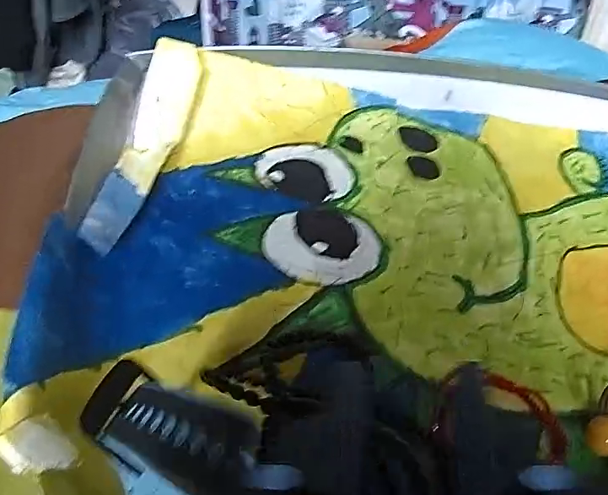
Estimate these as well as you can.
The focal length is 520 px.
Given the point at <406, 374> and the point at <70, 96>, the farther one from the lens is the point at <70, 96>.
From the look of it, the point at <163, 368> is 20 cm from the camera.
From the point at <70, 96> to the point at <100, 196> it is 14 cm.
Of the point at <100, 196> and the point at <370, 73>, the one farther from the camera is the point at <370, 73>.
